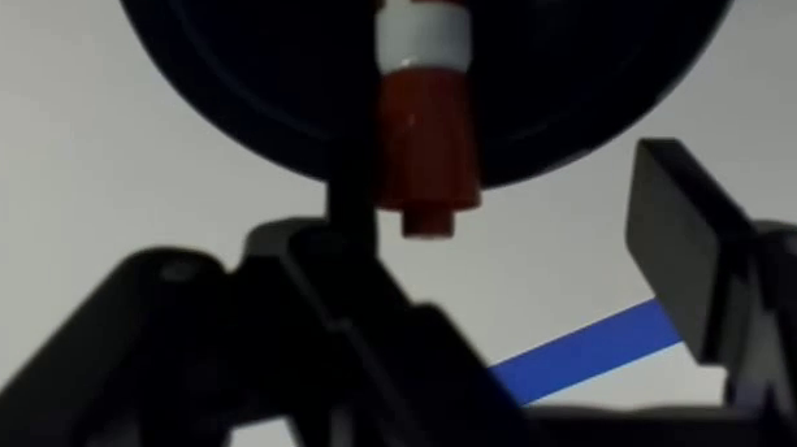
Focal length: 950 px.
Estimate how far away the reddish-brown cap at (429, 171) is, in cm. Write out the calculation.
Actual span ≈ 2.9 cm
Opposite edges: (427, 67), (431, 235)
Apparent span = √((431 − 427)² + (235 − 67)²) = 168 px
Depth = focal length × actual span / apparent span = 950 × 2.9 / 168 = 16.4 cm
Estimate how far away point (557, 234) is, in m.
0.299
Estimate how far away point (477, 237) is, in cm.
30.1
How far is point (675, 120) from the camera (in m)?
0.274
